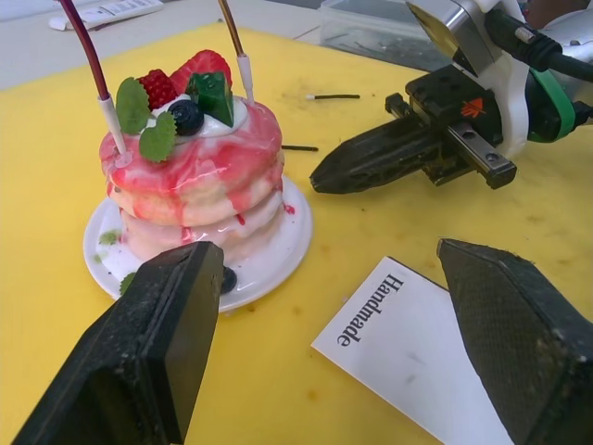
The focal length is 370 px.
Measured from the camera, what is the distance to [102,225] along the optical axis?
0.613 feet

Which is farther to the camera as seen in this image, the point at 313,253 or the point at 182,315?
the point at 313,253

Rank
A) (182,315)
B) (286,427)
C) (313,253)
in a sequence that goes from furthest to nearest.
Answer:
(313,253)
(286,427)
(182,315)

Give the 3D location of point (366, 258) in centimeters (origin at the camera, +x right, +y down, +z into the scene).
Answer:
(3.9, 2.0, 20.5)

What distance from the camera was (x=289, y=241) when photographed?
0.19 m

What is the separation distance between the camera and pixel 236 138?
0.515 feet

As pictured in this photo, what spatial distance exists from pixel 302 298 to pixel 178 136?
0.313ft

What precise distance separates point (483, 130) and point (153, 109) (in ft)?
0.55

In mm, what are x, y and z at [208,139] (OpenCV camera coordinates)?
(-36, -34, 151)

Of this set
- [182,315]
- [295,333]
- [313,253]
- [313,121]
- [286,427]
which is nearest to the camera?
[182,315]

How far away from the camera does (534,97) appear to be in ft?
0.65

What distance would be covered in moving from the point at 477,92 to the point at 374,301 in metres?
0.12

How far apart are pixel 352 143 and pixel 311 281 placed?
87 mm

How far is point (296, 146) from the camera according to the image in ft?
0.92

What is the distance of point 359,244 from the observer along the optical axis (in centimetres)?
21.2

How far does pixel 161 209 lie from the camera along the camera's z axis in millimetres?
151

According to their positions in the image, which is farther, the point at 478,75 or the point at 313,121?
the point at 313,121

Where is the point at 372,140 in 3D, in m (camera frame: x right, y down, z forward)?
(0.045, -0.048, 0.216)

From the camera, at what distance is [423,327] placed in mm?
166

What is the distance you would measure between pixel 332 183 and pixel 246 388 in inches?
4.79

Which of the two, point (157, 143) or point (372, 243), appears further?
point (372, 243)

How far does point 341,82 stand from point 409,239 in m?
0.23

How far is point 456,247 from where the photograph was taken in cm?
9.3
